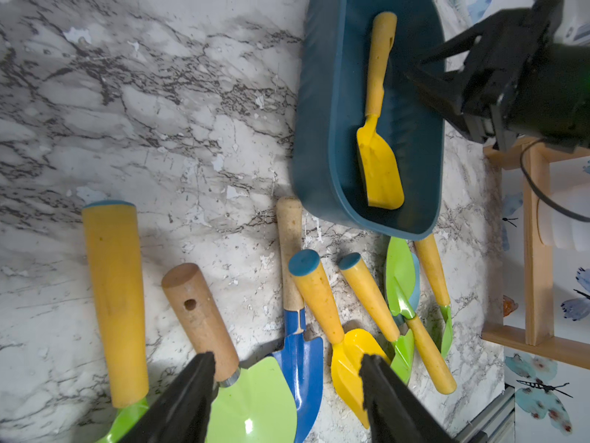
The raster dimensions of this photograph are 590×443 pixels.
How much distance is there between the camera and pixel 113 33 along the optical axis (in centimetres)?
15.3

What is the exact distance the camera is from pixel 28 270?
0.13 metres

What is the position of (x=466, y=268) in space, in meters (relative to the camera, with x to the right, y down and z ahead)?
(0.318, 0.083, 0.472)

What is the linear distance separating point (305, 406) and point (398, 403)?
19.5 cm

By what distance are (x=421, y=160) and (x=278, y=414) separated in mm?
271

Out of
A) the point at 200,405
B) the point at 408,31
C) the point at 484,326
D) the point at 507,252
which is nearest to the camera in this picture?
the point at 200,405

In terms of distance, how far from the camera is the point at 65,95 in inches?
5.43

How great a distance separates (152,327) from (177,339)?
20 mm

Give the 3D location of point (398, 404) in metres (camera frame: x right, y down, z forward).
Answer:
(0.028, 0.047, 0.068)

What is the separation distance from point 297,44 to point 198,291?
0.23 meters

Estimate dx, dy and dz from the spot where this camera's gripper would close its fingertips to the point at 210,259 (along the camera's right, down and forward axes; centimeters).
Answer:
(-6.1, -2.5, 9.1)

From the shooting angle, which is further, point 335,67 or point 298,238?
point 298,238

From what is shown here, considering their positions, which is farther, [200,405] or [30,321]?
[30,321]

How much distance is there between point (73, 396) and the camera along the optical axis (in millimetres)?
135

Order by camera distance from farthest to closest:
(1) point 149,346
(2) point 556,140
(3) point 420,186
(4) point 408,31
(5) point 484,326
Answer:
(5) point 484,326 → (4) point 408,31 → (3) point 420,186 → (2) point 556,140 → (1) point 149,346

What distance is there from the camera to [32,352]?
4.95 inches

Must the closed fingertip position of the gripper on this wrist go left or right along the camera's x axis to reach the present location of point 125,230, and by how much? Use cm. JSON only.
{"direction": "left", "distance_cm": 9.0}

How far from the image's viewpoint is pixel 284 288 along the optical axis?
0.21 metres

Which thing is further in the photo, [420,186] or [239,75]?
[420,186]

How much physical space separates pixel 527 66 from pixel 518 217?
586 mm

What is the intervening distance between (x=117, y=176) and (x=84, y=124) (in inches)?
1.23

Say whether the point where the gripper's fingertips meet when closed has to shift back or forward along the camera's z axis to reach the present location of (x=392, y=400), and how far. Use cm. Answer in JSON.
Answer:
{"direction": "back", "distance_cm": 2.5}

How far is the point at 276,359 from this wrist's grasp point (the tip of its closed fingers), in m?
0.12

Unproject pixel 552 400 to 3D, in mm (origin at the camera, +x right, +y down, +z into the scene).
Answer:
(574, 375, 565)

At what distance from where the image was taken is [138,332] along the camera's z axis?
134 mm

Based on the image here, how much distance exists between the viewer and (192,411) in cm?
7.5

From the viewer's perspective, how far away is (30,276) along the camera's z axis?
0.13 m
